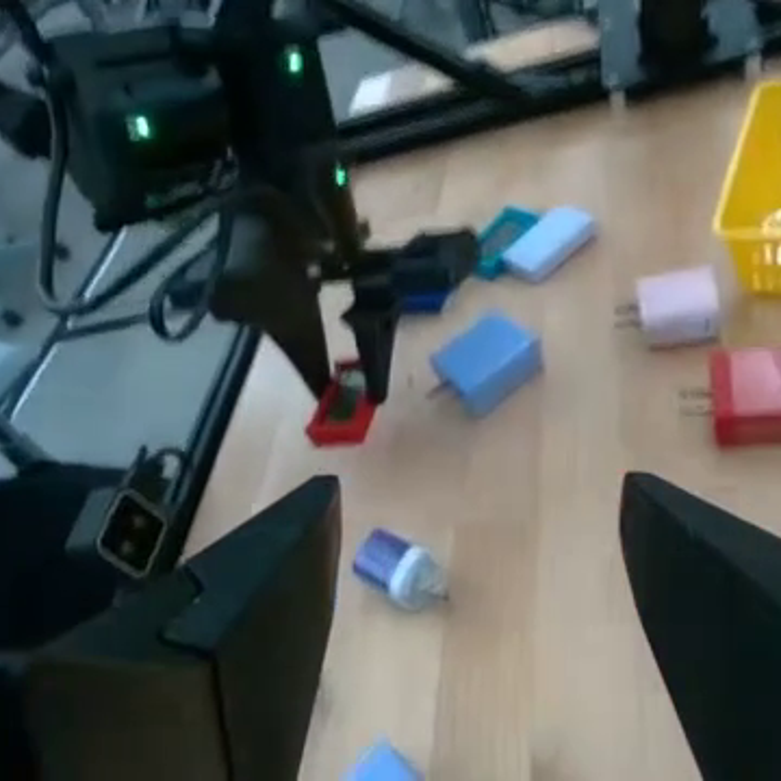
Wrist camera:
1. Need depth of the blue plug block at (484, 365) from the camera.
0.425 meters.
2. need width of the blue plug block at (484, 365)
0.059 meters.
